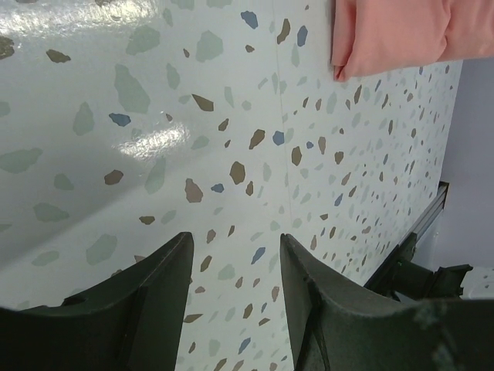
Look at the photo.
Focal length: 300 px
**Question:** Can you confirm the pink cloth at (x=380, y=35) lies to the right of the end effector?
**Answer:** yes

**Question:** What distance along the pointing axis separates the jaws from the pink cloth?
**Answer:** about 7.3 inches

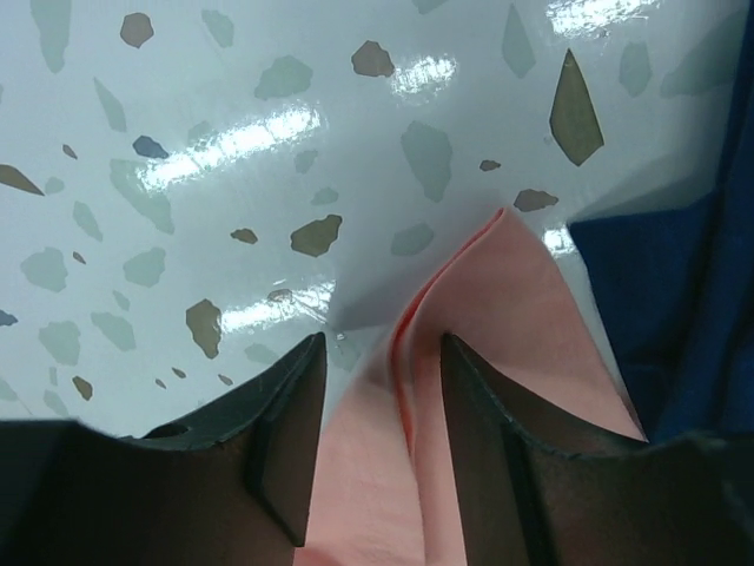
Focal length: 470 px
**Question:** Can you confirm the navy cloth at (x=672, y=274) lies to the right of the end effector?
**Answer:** yes

